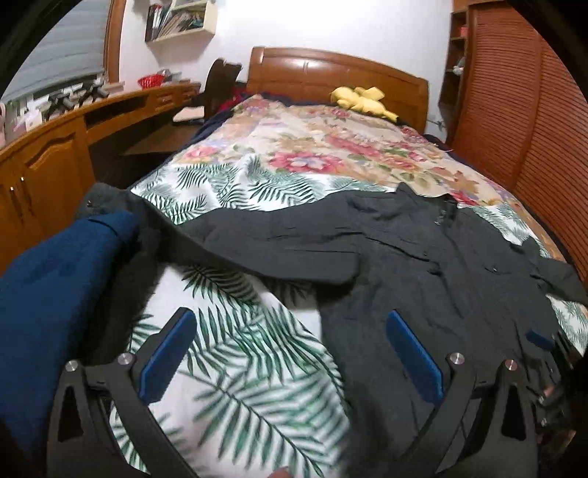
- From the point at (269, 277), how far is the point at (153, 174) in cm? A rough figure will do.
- 46 centimetres
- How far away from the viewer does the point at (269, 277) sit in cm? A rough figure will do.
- 22 centimetres
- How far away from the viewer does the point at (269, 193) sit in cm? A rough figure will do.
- 42 centimetres
